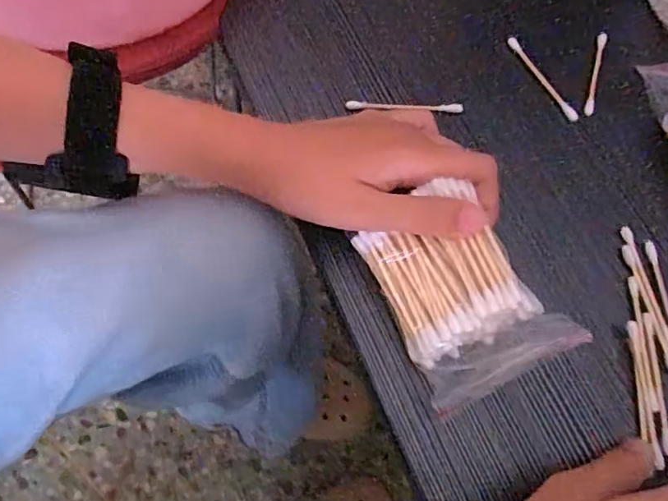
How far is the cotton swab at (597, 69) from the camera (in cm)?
35.4
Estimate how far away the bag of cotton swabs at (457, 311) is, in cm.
25.8
